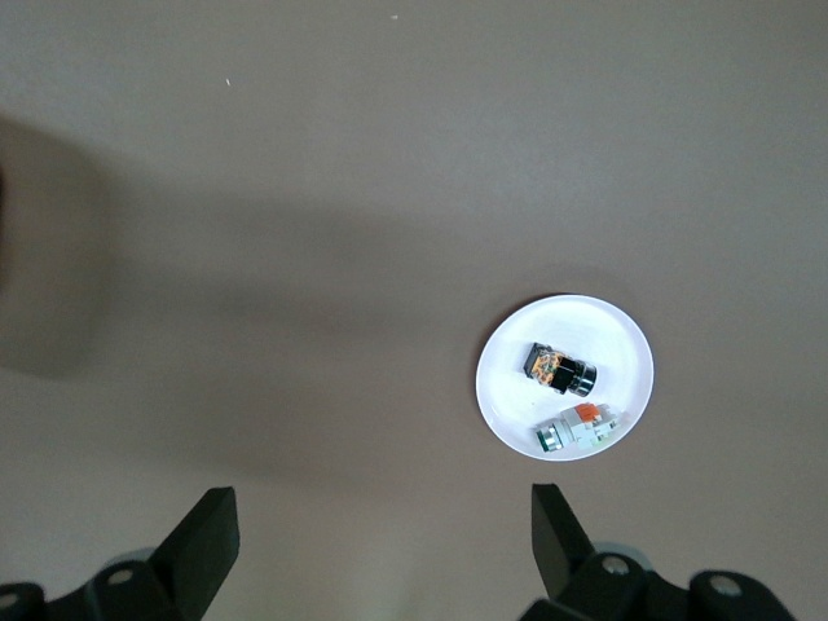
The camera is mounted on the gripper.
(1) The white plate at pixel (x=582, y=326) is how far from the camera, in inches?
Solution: About 20.3 inches
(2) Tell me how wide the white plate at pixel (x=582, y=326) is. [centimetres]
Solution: About 18.4 centimetres
